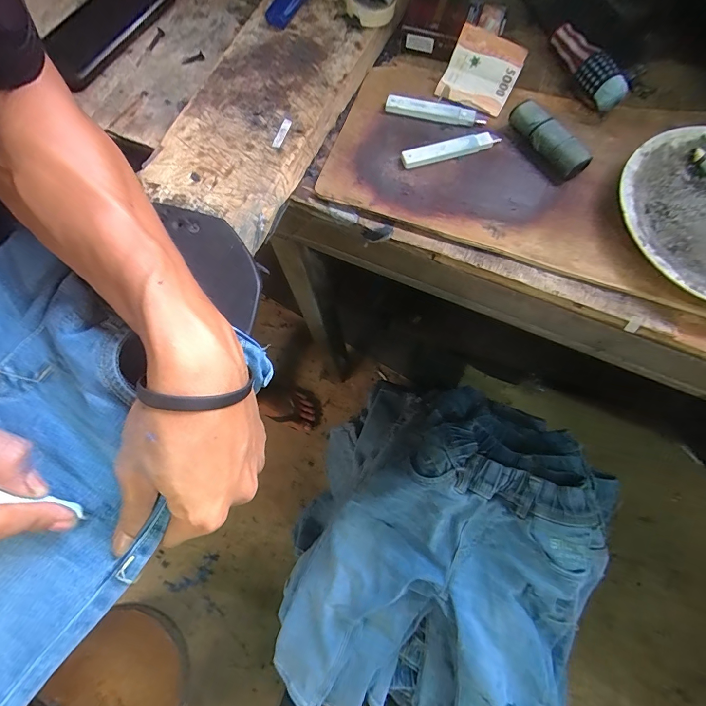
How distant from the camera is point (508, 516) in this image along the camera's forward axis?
19.08 inches

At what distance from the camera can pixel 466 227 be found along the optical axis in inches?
12.33

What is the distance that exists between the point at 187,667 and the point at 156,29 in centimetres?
125.0

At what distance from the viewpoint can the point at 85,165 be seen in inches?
9.15

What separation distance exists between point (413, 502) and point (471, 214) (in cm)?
38.0

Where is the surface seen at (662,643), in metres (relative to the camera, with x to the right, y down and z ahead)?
(0.759, 0.712, 0.898)

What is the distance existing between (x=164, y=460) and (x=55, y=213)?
0.167 m

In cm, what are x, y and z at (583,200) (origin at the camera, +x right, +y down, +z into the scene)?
(20.4, -13.5, 32.4)

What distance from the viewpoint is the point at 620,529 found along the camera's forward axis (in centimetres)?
97.8

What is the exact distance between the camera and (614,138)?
0.340 meters

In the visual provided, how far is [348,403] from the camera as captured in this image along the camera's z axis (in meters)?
1.088

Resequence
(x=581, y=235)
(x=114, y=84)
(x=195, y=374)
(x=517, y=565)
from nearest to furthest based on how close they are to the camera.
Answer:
(x=195, y=374) → (x=581, y=235) → (x=114, y=84) → (x=517, y=565)

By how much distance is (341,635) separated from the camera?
0.593 m

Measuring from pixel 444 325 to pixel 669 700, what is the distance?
40.81 inches

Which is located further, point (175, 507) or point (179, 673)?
point (179, 673)

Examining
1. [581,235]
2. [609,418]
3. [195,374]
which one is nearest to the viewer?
[195,374]

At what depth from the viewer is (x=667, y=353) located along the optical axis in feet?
1.069

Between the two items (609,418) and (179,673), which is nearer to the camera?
(179,673)

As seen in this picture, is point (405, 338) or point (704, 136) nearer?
point (704, 136)

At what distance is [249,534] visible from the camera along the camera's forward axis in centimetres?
100.6

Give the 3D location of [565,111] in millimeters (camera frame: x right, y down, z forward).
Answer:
(203, -231, 350)

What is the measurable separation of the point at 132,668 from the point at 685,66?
50.45 inches

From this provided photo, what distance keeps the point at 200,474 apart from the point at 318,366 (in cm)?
90.3
